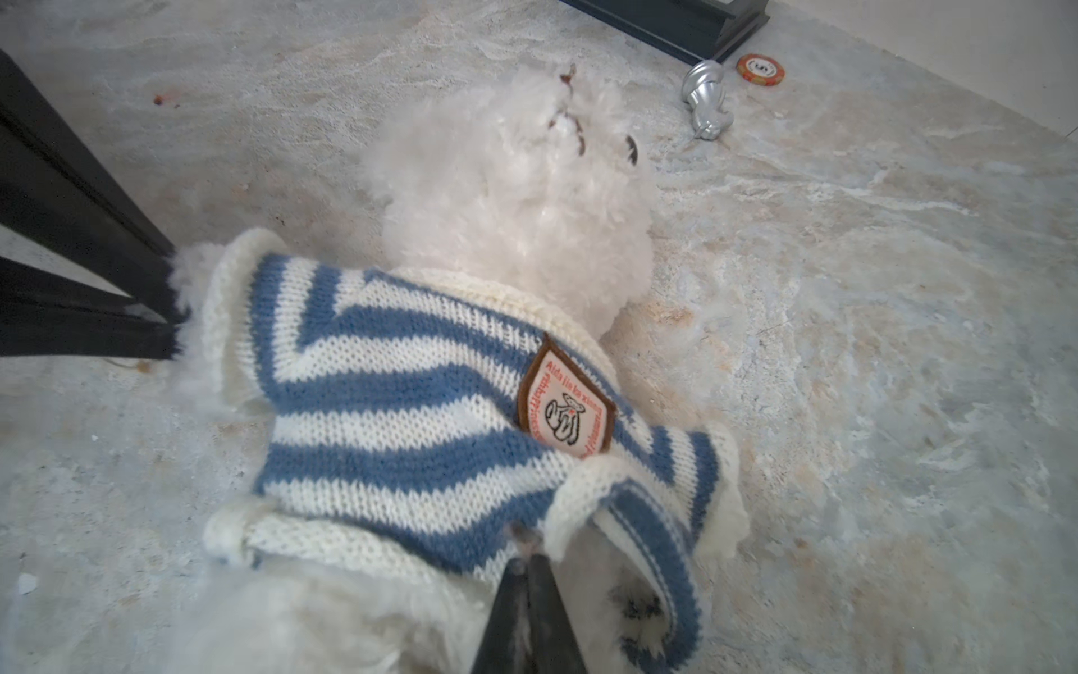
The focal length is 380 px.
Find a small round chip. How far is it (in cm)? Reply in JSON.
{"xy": [759, 69], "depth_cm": 32.8}
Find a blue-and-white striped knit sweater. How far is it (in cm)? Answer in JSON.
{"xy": [396, 409], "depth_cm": 9.8}
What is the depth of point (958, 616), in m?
0.16
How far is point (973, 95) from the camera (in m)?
0.33
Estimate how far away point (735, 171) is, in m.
0.27
